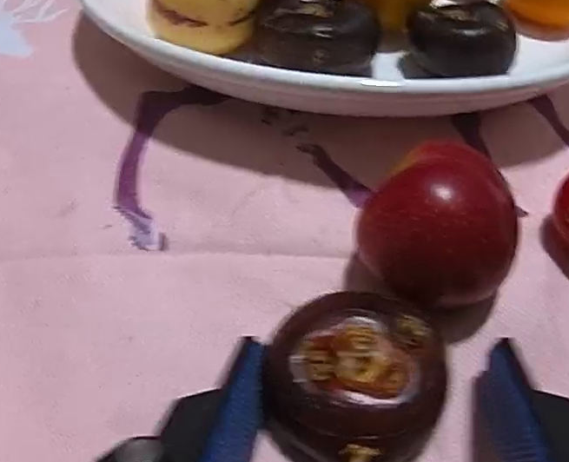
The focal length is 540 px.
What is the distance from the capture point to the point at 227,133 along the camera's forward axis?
17.3cm

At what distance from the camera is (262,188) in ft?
0.526

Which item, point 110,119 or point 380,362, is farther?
point 110,119

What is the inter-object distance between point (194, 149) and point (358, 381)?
0.097 meters

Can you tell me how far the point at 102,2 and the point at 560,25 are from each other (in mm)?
186

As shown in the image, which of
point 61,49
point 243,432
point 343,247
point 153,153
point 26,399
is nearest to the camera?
point 243,432

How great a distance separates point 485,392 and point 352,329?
3.8 centimetres

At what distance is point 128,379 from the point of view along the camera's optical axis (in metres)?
0.128

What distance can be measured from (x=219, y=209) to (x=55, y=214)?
5.4 cm

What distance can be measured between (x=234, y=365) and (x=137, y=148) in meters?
0.092

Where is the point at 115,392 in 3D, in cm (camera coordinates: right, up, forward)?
(-4.4, -4.0, 12.6)

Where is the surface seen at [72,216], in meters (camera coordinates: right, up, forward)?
(-0.067, 0.004, 0.159)

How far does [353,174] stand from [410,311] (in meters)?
0.060

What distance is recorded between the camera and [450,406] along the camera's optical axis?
118 millimetres

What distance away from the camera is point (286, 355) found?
4.38 inches

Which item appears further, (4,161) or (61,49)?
(61,49)

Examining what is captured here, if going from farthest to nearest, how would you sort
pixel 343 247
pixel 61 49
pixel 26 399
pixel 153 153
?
pixel 61 49, pixel 153 153, pixel 343 247, pixel 26 399

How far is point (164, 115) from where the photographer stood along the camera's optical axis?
17.9 cm

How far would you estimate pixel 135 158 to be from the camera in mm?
170

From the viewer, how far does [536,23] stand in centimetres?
19.8

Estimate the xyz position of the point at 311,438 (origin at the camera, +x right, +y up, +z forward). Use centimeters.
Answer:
(0.5, -4.3, 10.5)

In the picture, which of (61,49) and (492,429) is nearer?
(492,429)

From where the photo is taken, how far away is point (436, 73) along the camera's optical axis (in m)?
0.169
